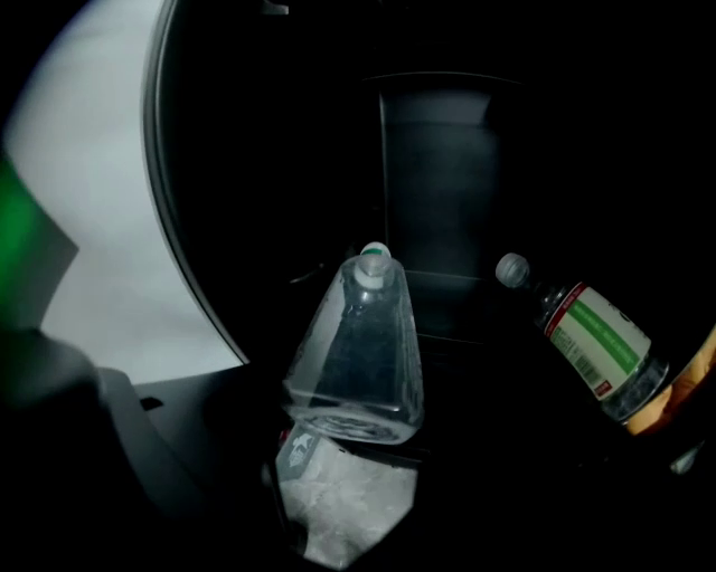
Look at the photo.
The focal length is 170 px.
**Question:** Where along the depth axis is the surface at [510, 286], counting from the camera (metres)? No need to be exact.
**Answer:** I'd estimate 0.17 metres.

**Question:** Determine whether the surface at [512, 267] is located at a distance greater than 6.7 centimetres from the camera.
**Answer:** yep

